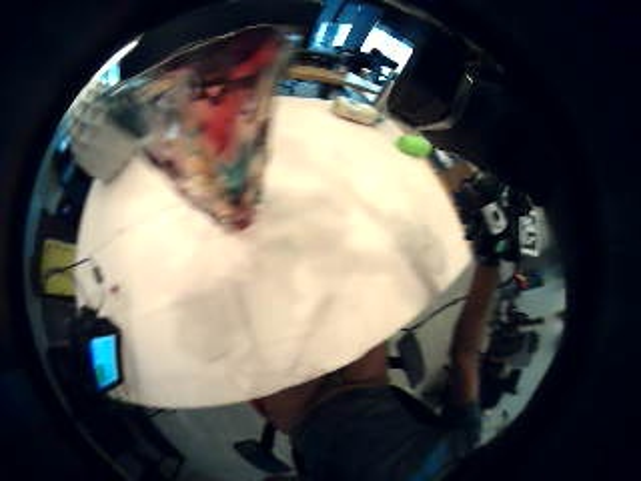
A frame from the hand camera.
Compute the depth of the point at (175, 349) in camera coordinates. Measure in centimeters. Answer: Approximately 17.0 centimetres.
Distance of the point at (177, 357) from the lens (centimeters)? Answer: It's 16.6 centimetres away.
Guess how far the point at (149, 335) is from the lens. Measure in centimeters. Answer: 17.5 centimetres, roughly.
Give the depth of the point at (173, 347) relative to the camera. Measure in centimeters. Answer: Depth: 17.1 centimetres.
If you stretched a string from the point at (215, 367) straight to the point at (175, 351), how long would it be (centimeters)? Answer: Somewhere around 6.4 centimetres.
